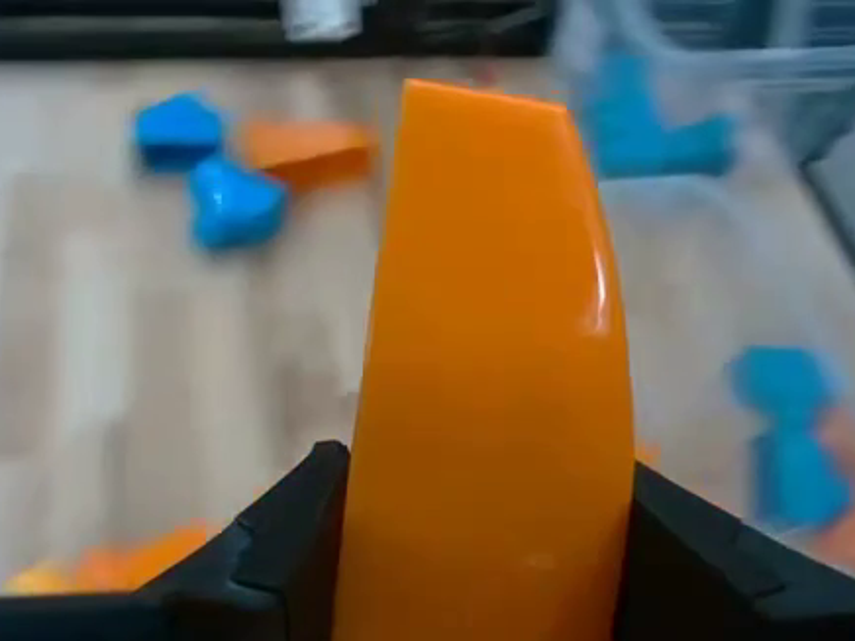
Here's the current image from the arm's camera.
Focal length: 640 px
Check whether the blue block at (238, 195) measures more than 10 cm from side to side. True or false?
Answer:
False.
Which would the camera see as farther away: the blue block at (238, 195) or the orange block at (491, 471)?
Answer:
blue block
